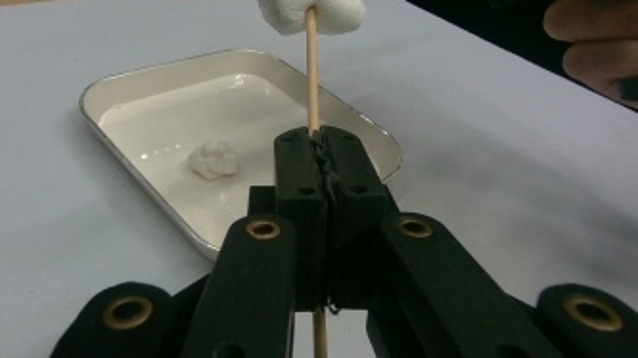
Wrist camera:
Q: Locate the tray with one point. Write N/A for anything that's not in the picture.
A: (156, 79)
